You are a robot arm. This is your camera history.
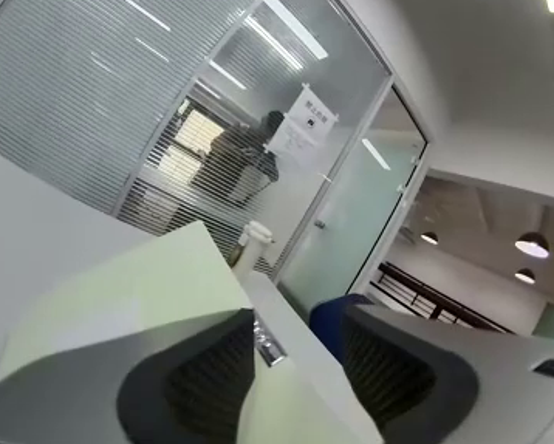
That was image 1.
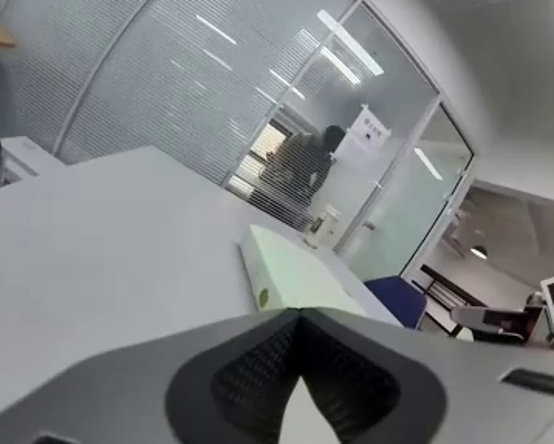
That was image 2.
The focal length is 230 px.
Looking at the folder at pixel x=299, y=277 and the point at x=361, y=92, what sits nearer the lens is the folder at pixel x=299, y=277.
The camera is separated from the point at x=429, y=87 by 1.6 meters.
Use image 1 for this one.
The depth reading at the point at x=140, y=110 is 0.9 meters.
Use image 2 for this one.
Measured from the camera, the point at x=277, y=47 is 1.2 meters away.
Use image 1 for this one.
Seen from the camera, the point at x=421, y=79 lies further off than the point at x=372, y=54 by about 0.3 meters.
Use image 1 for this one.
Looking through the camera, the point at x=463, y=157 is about 1.9 meters away.
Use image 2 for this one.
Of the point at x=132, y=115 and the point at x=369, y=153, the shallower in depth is the point at x=132, y=115.
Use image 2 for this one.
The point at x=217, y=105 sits 1.3 meters from the camera.
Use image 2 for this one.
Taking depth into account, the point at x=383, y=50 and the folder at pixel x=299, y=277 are 1.8 meters apart.
